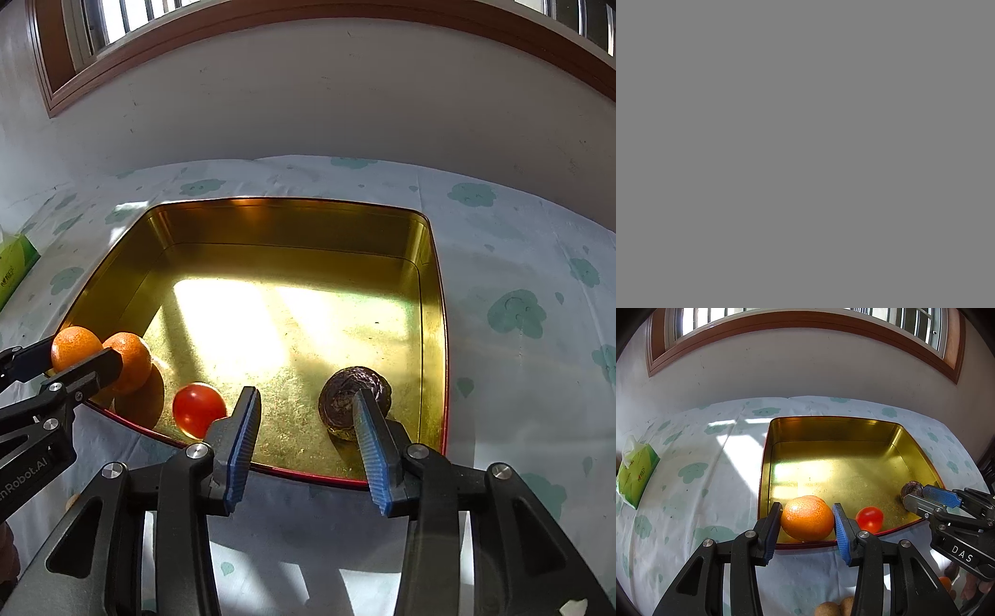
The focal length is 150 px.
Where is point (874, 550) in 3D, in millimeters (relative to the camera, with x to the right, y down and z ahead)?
(34, 42, 60)

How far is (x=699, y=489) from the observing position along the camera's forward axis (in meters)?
0.173

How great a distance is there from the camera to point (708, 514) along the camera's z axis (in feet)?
0.495

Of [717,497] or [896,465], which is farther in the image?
[896,465]

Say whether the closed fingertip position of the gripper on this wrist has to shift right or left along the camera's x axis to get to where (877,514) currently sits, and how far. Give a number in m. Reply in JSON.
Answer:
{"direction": "right", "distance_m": 0.064}

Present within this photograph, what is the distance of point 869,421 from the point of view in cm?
22.2

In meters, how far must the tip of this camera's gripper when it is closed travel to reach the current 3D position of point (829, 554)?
0.061

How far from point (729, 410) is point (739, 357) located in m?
0.240

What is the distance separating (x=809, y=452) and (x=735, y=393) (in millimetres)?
439

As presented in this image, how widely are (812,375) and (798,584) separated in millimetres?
541

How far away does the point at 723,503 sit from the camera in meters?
0.165

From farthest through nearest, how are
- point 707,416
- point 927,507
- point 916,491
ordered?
point 707,416
point 916,491
point 927,507

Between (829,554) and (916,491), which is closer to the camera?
(829,554)

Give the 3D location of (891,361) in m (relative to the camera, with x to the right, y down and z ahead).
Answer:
(0.319, -0.402, 0.366)

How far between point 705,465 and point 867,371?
565mm

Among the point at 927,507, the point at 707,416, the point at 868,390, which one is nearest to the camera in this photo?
the point at 927,507

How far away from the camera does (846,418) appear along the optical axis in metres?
0.218

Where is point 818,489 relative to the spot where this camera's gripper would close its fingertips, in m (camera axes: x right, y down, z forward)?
(0.016, -0.007, 0.056)

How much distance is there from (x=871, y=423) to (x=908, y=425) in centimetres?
21.6

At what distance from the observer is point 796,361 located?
390 mm

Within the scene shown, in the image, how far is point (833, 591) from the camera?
4.19 inches

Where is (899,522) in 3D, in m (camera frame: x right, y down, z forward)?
(0.124, 0.072, 0.156)

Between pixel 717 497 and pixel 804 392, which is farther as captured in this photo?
pixel 804 392

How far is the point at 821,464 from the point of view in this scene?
216 mm

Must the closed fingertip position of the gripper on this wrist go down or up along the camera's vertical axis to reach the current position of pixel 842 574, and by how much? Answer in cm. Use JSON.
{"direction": "down", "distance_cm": 7.5}

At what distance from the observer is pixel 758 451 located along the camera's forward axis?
230mm

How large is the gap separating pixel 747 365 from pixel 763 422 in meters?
0.298
